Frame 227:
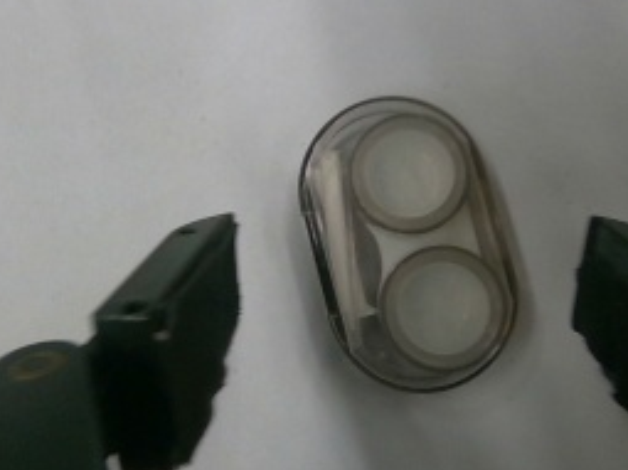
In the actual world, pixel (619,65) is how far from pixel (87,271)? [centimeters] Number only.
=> 14.3
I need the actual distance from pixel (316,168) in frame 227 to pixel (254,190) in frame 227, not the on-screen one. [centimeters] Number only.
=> 2.2
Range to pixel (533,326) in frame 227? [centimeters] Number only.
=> 12.6
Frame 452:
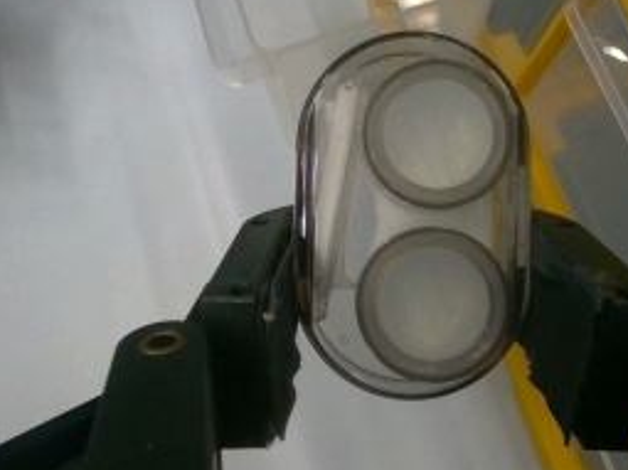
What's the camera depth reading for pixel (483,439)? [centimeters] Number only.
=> 30.3
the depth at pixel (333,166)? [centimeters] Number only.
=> 8.0
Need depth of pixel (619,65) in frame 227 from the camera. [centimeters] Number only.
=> 12.6
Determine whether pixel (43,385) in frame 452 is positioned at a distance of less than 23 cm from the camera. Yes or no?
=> No.
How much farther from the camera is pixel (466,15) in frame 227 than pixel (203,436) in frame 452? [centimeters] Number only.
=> 7.8
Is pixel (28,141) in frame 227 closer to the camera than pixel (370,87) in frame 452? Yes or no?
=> No.
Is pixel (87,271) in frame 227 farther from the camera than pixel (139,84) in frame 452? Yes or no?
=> No.
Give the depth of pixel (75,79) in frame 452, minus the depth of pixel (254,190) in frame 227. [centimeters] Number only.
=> 22.9
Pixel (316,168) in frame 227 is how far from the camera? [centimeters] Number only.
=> 12.1
